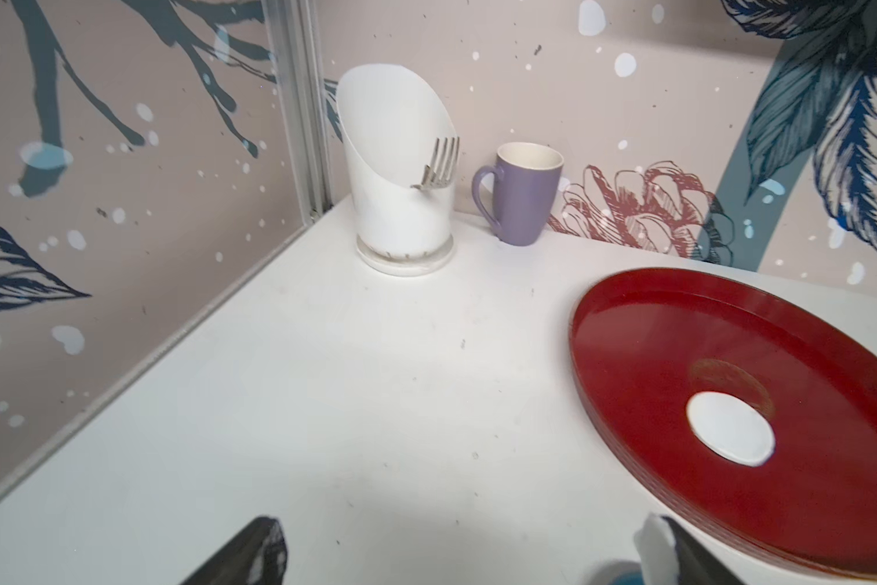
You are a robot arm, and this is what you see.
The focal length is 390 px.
Operator: Question for the scene: gripper goes 0.2 metres ahead in its facing direction — is the red plate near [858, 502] still beyond it? Write 1 for yes and 0 for no.
Robot: 0
Operator: Determine if the red plate is positioned left of the end effector. Write 1 for yes and 0 for no.
Robot: 0
